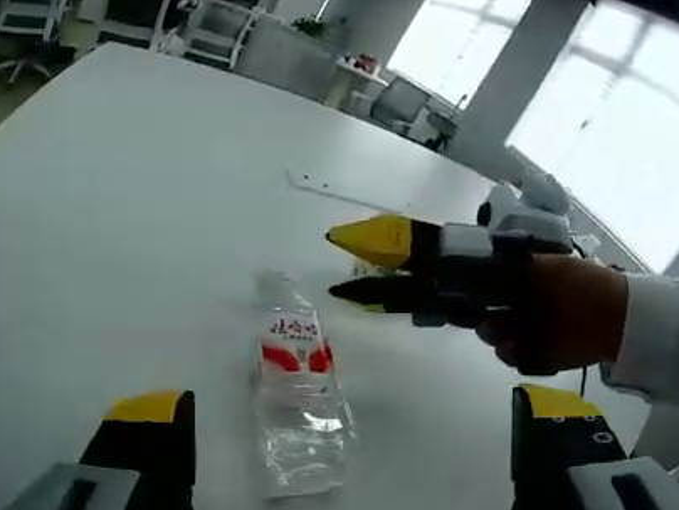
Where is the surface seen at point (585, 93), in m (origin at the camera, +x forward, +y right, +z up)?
(2.104, 1.959, 1.266)

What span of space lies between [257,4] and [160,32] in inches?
156.63

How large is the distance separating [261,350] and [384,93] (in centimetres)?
332.0

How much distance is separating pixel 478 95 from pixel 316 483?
138.85 inches

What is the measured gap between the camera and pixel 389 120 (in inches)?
120.87

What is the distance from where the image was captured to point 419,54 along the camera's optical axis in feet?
12.444

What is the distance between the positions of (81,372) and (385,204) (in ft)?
1.797

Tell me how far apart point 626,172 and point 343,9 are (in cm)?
563.0

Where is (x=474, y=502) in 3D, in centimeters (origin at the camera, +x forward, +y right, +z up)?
(22.5, 10.8, -20.7)

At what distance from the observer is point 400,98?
3.045m

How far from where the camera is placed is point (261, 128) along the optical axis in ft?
2.105

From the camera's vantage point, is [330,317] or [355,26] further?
[355,26]

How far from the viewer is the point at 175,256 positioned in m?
0.299

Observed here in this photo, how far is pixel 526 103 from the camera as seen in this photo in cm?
253.3

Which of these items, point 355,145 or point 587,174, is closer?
point 355,145

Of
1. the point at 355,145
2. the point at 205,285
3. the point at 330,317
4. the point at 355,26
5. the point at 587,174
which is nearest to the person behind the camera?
the point at 205,285

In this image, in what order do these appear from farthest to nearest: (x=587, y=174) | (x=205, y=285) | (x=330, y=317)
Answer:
1. (x=587, y=174)
2. (x=330, y=317)
3. (x=205, y=285)

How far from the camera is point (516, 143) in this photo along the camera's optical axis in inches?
105.19

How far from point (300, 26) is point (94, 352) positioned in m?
3.812

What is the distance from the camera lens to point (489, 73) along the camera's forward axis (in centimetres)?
286.4

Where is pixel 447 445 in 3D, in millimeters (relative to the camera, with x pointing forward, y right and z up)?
(268, 93, -168)

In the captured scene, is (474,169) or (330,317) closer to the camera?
(330,317)

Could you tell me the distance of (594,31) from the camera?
6.418ft
